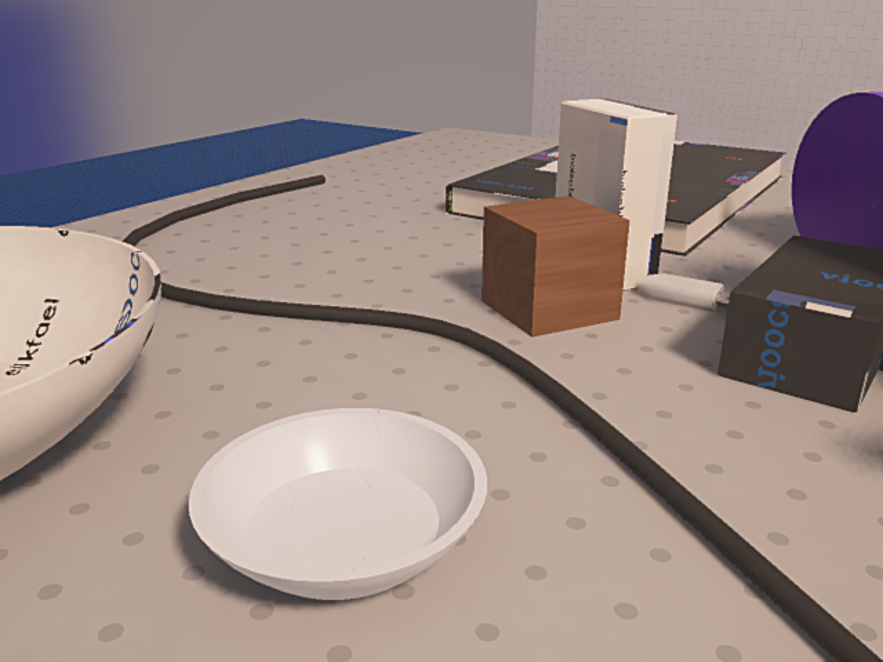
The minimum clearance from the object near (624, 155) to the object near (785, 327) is 4.4 centimetres.
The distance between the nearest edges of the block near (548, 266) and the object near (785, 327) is 4.1 centimetres.
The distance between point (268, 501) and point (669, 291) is 17.0 centimetres.
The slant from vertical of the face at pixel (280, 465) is 39°.
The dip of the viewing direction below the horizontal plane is 24°.
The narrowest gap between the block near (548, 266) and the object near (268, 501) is 8.3 centimetres.
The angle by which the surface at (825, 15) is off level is 90°.
